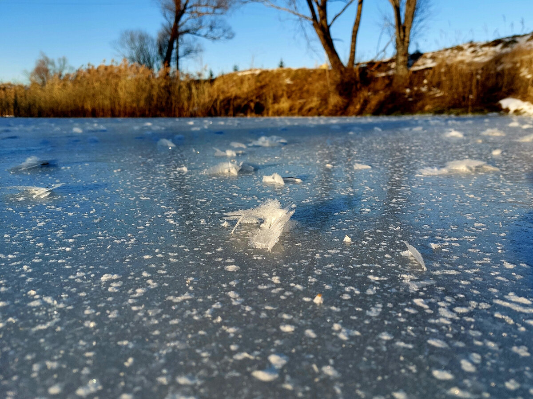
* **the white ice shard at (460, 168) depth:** 0.65 metres
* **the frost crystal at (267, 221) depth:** 0.44 metres
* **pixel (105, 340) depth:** 0.32 metres
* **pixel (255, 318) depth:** 0.34 metres
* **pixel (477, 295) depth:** 0.36 metres
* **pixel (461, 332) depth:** 0.33 metres
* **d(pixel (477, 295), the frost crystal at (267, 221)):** 0.16 metres
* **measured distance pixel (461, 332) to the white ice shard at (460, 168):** 0.35 metres
